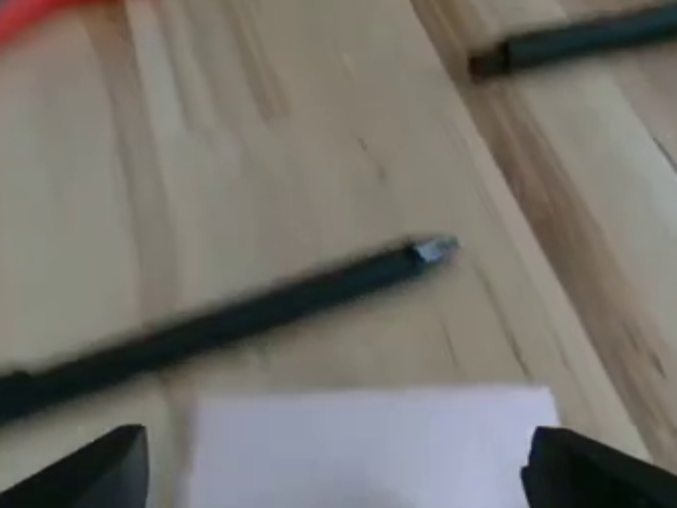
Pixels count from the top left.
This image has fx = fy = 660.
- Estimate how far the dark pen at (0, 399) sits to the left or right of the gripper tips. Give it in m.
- Something like 0.071 metres to the left.
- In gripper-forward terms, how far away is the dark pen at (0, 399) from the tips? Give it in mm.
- 32 millimetres from the fingertips.
